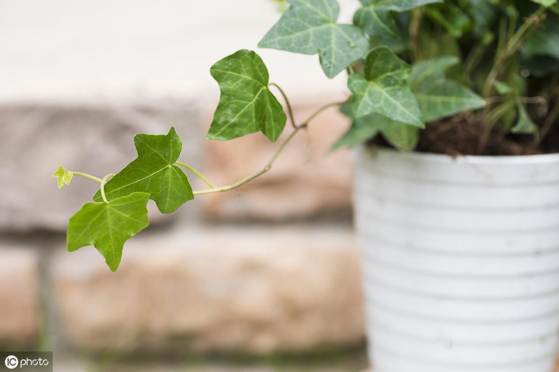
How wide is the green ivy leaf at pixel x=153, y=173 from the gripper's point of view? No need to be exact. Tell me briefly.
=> 2in, roughly.
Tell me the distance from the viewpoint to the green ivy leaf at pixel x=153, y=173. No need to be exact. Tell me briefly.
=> 15in or so.
